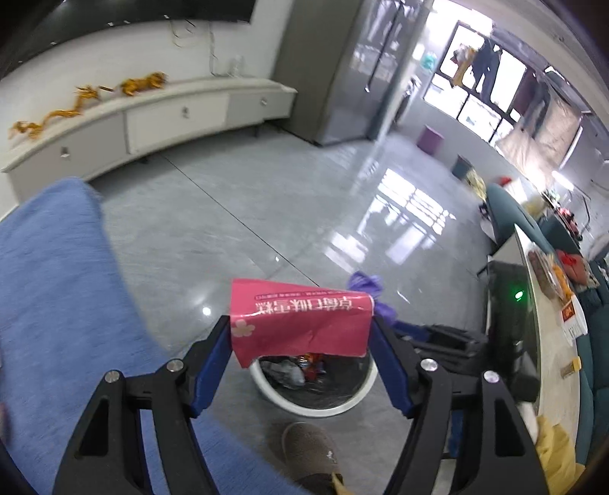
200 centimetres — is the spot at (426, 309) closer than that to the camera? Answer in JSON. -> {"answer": true}
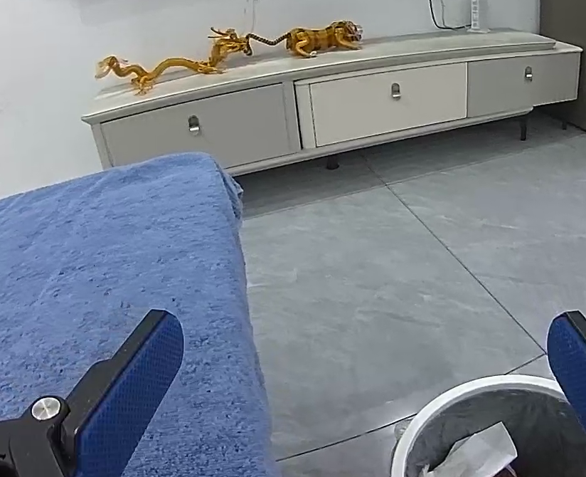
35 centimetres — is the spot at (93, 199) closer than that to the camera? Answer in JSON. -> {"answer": false}
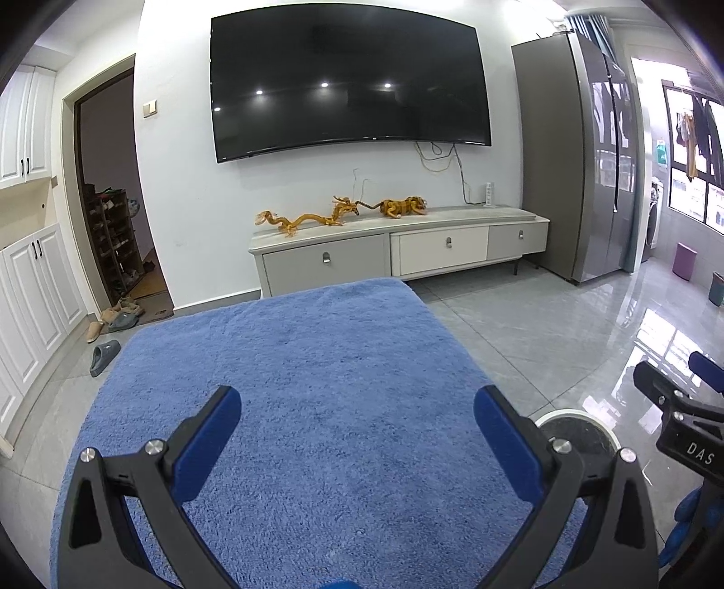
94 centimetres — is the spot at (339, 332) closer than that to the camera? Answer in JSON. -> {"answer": true}
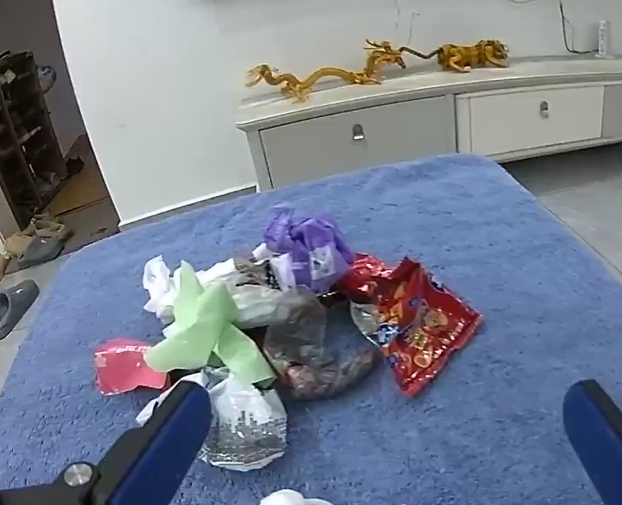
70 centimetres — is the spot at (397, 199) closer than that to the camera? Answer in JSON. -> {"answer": true}
